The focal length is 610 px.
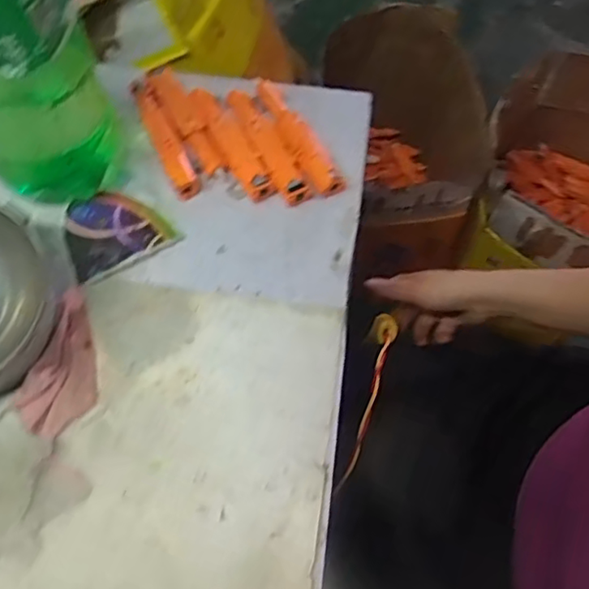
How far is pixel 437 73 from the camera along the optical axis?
103.8 cm

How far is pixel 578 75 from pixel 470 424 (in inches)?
28.21

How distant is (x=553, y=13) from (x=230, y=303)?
4.626 ft

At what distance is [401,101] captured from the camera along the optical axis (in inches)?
43.59

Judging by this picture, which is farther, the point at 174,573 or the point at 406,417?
the point at 406,417

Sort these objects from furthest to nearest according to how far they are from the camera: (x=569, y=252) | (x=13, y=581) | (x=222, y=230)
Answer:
1. (x=569, y=252)
2. (x=222, y=230)
3. (x=13, y=581)

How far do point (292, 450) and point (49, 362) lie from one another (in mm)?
181

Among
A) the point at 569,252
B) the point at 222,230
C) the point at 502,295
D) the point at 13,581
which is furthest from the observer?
the point at 569,252

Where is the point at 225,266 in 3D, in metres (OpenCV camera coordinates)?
(-0.053, -0.022, 0.468)

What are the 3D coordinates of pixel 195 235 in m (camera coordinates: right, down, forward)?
(-0.077, -0.046, 0.476)

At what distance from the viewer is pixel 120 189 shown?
19.47 inches

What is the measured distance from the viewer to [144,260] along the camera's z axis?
0.46 metres

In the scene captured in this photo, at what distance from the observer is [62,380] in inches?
16.74

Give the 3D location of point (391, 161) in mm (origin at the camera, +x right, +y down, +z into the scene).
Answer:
(193, -265, 1205)

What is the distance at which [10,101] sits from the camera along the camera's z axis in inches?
15.27

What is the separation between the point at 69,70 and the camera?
0.40 meters

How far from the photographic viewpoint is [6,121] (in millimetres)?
398

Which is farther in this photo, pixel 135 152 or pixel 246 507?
pixel 135 152

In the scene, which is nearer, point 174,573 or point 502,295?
point 174,573

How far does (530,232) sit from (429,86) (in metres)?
0.37

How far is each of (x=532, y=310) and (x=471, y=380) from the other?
0.08 metres

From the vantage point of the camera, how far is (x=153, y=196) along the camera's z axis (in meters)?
0.49

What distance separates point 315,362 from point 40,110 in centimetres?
25.2
